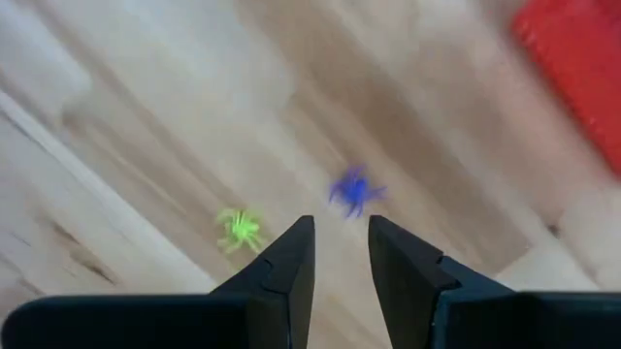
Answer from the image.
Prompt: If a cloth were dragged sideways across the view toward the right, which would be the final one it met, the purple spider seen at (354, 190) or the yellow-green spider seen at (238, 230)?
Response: the purple spider

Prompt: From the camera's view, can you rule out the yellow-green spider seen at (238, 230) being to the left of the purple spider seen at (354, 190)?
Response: no

